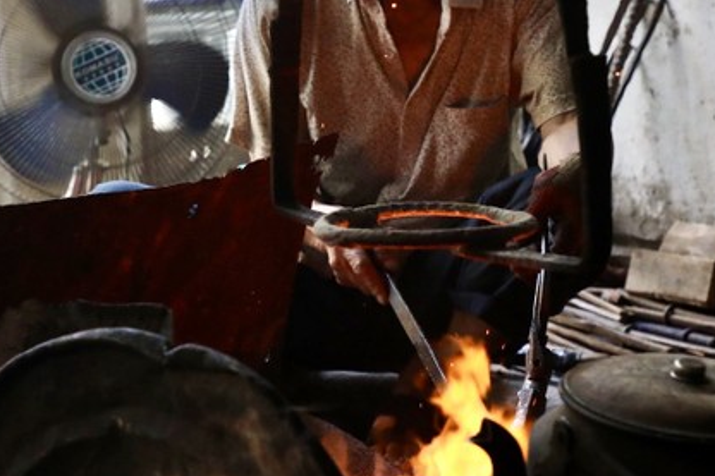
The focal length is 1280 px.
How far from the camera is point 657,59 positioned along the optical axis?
576 centimetres

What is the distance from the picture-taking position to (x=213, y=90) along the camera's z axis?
16.5ft

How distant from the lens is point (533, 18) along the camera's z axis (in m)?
3.56

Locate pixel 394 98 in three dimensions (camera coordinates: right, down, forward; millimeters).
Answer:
(105, -397, 3639)

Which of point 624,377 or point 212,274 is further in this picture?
point 212,274

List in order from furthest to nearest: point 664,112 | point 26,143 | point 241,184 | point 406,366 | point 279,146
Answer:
point 664,112 > point 26,143 > point 406,366 > point 241,184 > point 279,146

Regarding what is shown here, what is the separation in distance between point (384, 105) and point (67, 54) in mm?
1602

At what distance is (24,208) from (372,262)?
3.11 ft

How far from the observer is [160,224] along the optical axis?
2466 mm

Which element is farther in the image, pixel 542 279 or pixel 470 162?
pixel 470 162

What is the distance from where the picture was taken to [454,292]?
3.64 meters

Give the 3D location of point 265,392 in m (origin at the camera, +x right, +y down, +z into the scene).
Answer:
(-0.11, 0.19, 1.57)

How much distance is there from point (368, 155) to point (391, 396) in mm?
773

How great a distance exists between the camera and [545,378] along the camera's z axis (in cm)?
263

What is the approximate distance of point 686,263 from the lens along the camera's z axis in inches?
201

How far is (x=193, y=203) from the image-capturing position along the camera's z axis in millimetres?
2508

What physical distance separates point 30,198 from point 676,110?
282 cm

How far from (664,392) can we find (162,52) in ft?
11.3

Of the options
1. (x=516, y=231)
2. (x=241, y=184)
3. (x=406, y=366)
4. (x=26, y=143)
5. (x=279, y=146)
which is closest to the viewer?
(x=516, y=231)

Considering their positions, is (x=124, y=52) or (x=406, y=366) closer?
(x=406, y=366)

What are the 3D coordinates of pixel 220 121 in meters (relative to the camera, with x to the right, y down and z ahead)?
(-0.54, -0.47, 5.10)

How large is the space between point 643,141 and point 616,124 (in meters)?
0.27

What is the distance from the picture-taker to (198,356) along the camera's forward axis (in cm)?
163
